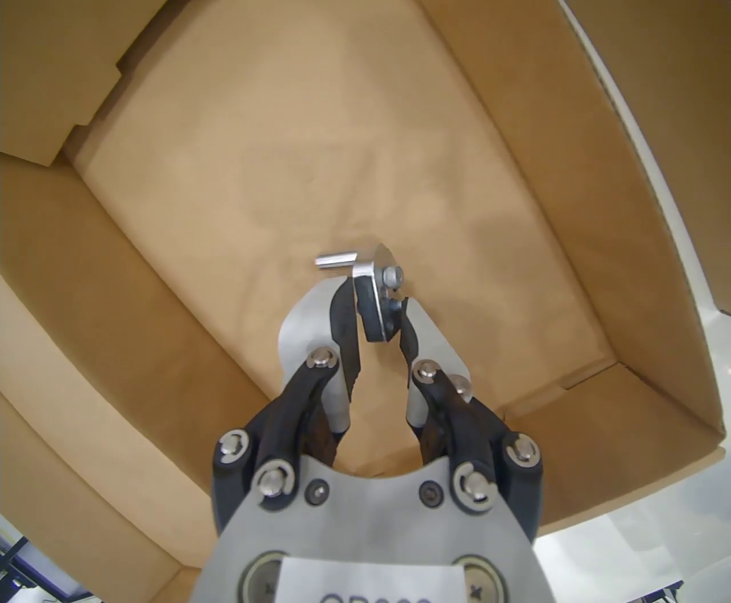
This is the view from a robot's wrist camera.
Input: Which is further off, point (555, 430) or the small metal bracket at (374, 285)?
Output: point (555, 430)
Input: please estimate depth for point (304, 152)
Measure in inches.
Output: 5.5
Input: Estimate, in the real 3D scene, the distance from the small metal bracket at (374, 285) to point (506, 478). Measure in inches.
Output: 3.2
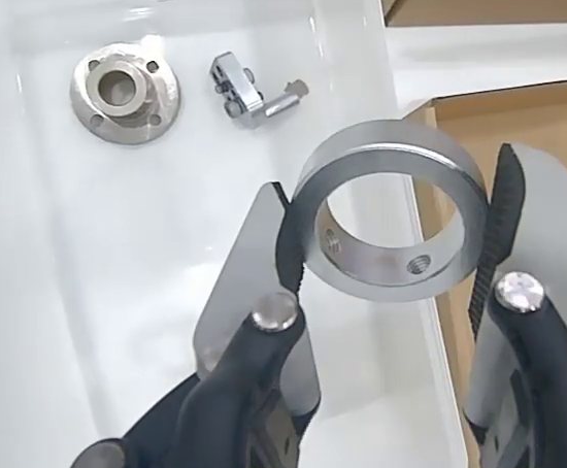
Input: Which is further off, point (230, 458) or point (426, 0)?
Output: point (426, 0)
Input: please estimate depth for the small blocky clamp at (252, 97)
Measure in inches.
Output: 11.4
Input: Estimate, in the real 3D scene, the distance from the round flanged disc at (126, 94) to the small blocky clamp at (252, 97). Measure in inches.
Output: 2.7
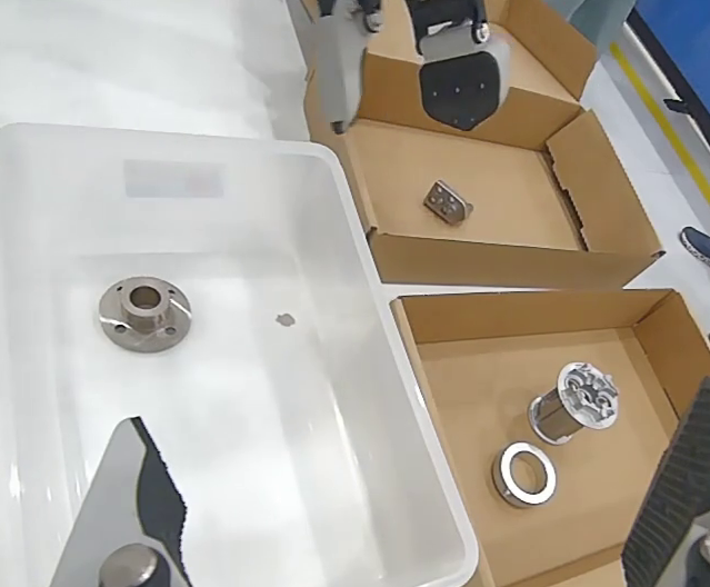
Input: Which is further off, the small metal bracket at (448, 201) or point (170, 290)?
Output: small metal bracket at (448, 201)
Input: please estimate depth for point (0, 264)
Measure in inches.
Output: 11.0
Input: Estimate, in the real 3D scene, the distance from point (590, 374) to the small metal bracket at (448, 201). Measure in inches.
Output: 8.4
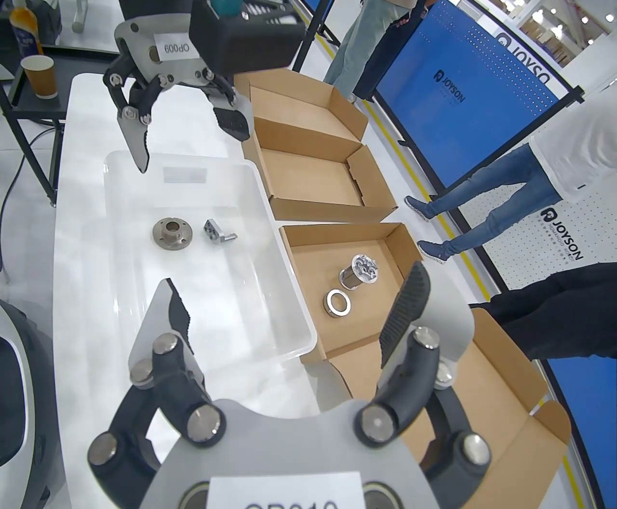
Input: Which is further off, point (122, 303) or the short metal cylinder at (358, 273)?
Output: short metal cylinder at (358, 273)
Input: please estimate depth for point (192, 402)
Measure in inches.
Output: 2.5
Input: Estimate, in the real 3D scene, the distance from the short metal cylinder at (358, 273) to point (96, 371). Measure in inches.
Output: 14.9
